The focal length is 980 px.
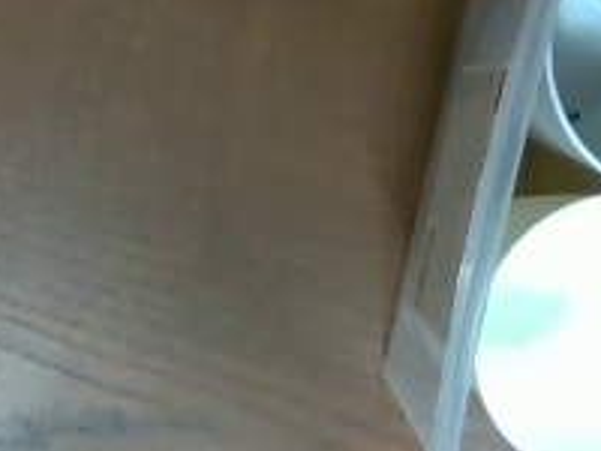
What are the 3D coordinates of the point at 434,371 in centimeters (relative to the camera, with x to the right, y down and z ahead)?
(3.8, 4.1, 28.5)

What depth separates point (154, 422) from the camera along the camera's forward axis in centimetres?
34.3

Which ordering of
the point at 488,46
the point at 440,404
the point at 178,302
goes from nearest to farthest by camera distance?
1. the point at 440,404
2. the point at 488,46
3. the point at 178,302

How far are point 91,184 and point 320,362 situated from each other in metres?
0.101

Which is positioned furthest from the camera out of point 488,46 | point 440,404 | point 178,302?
point 178,302

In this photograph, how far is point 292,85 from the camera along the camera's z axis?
33.4 centimetres

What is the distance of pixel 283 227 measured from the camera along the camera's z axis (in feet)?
1.117

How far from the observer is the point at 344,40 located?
0.334 meters

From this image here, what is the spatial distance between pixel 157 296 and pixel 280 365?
0.050m

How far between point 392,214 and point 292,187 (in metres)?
0.037

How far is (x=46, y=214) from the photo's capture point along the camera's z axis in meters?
0.326

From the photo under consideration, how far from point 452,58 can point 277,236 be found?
3.43 inches

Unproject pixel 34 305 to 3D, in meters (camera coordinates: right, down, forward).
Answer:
(-0.090, 0.026, 0.330)

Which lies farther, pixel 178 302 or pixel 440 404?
pixel 178 302

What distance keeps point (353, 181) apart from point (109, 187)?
84mm

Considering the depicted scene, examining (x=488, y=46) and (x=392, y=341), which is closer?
(x=488, y=46)

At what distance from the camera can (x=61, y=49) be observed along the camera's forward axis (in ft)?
1.046

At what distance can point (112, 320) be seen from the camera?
0.335m

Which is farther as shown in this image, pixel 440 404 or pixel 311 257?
pixel 311 257

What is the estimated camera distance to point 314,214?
1.122ft

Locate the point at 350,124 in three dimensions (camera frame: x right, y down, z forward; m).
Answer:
(0.017, -0.035, 0.339)

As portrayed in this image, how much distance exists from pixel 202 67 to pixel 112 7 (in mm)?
36

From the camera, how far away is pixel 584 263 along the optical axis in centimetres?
27.0
